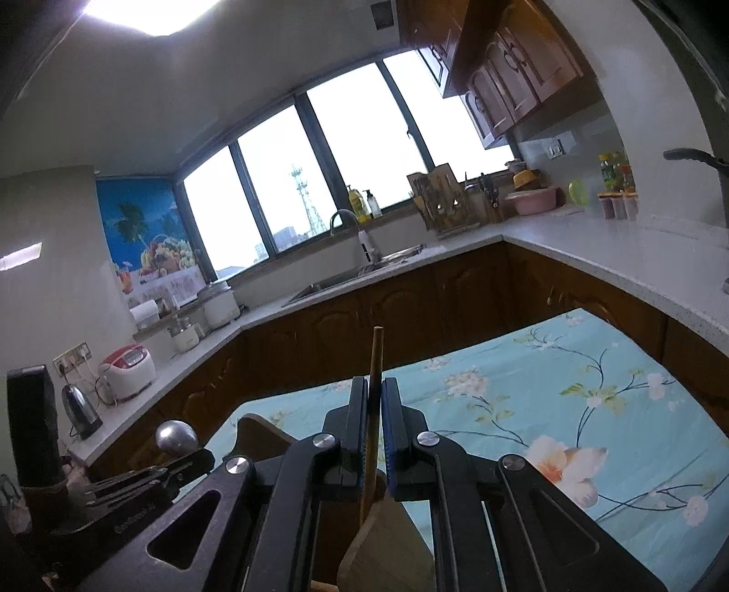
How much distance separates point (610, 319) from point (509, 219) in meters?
1.15

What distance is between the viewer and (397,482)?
0.07 meters

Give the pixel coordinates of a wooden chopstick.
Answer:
[376, 360]

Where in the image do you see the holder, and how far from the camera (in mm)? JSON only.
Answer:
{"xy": [387, 547], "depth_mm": 110}

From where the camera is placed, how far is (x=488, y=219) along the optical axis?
1514mm

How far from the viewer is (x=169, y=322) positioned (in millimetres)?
1479

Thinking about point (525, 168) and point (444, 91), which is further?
point (525, 168)

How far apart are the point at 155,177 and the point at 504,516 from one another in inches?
109.03

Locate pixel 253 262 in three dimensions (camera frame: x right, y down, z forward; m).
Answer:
(-0.947, -0.403, 2.125)

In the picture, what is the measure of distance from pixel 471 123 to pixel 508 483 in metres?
2.15

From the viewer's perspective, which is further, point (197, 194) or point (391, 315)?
point (197, 194)

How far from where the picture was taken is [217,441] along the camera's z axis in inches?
18.82

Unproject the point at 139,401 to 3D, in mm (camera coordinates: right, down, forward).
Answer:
(-928, 362, 802)

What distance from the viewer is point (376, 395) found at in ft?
0.38

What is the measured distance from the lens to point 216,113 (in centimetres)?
142.7

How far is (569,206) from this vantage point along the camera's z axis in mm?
1168

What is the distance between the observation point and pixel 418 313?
1.30 metres

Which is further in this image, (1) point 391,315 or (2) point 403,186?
(2) point 403,186

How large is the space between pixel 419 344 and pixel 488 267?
1.619 feet
